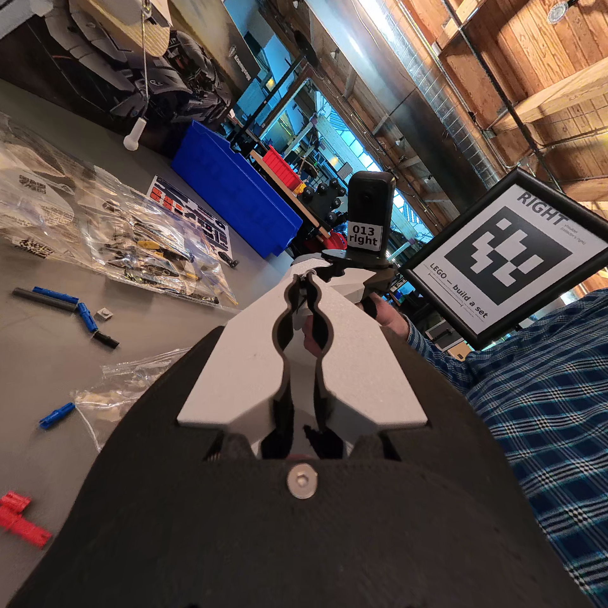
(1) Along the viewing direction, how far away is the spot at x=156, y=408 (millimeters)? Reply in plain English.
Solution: In camera coordinates, the spot at x=156, y=408 has a depth of 67 mm.
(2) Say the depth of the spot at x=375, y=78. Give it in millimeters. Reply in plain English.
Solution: From where the picture was taken, the spot at x=375, y=78 is about 3556 mm away.
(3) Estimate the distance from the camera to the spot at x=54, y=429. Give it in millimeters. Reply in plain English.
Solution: The spot at x=54, y=429 sits 135 mm from the camera.
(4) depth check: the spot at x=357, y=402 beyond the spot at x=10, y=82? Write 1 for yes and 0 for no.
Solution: 0
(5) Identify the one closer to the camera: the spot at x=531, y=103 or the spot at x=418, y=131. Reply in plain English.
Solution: When the spot at x=531, y=103 and the spot at x=418, y=131 are compared by distance to the camera, the closer is the spot at x=531, y=103.
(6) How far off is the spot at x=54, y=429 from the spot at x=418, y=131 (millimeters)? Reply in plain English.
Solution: As the crow flies, the spot at x=418, y=131 to the spot at x=54, y=429 is 4770 mm.
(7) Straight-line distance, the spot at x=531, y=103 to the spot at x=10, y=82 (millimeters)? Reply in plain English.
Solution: The vector from the spot at x=531, y=103 to the spot at x=10, y=82 has a length of 4261 mm.
